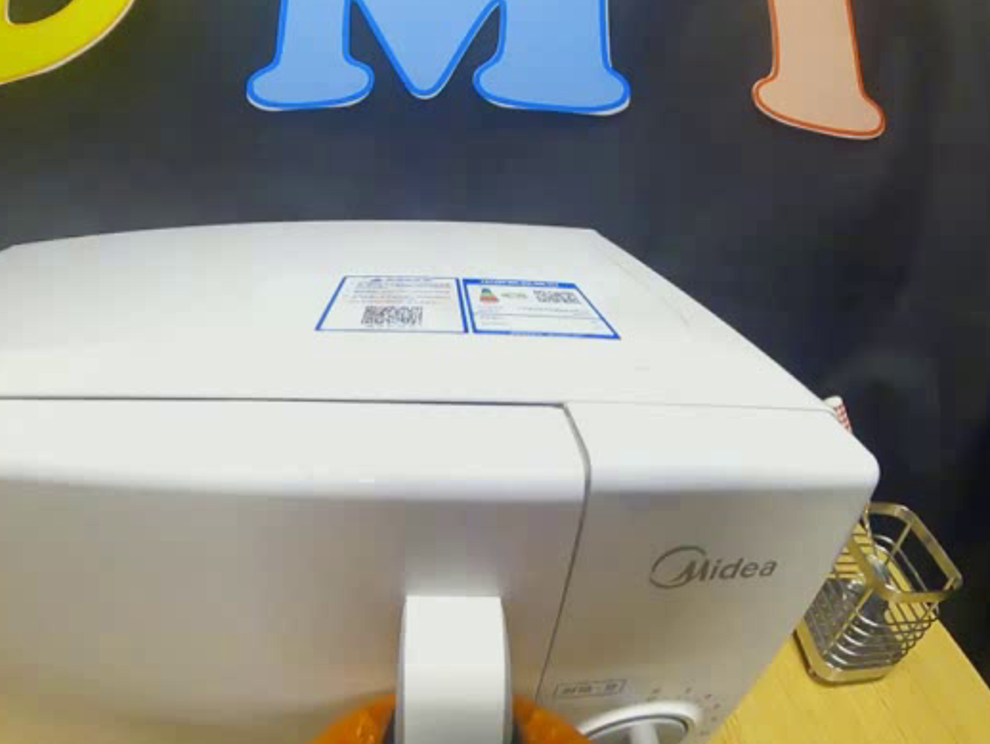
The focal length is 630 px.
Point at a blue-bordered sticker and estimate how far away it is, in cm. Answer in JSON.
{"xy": [516, 306], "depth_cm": 18.0}
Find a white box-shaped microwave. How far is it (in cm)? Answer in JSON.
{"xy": [100, 484], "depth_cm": 10.4}
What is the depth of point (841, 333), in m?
0.542
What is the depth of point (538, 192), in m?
0.500
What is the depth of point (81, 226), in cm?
49.3
